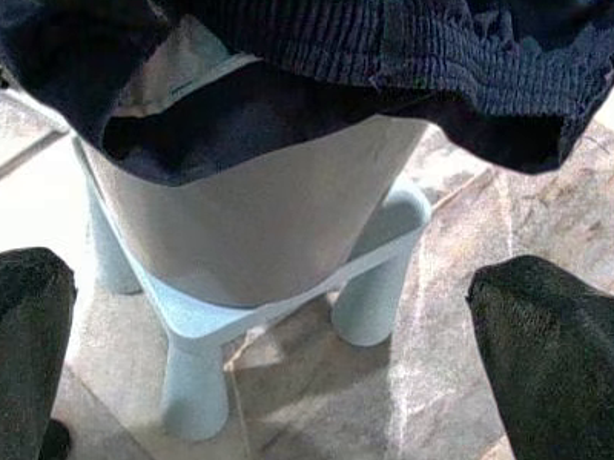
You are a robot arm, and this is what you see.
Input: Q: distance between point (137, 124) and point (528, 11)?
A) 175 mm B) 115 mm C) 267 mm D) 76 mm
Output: A)
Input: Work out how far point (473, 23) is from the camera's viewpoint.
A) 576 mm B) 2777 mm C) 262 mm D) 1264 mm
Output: C)
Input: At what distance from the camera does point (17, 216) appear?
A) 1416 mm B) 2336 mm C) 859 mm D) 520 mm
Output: C)
